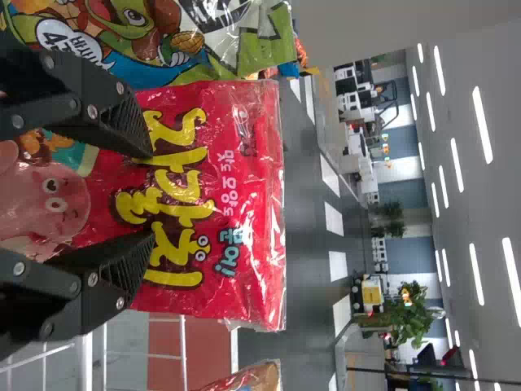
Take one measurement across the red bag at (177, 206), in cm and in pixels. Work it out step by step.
Physical size ≈ 12.3 cm
Edge pixels: (176, 87), (179, 313)
Size in the image = √((179 - 176)² + (313 - 87)²) = 226 px
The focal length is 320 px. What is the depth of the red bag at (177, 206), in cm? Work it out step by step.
Depth = focal length × physical size / size in the image = 320 × 12.3 / 226 = 17.4 cm
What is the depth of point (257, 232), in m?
0.168
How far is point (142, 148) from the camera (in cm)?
15.8
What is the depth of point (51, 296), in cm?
10.7
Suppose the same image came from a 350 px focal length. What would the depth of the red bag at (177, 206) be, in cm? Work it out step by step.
Depth = focal length × physical size / size in the image = 350 × 12.3 / 226 = 19.0 cm
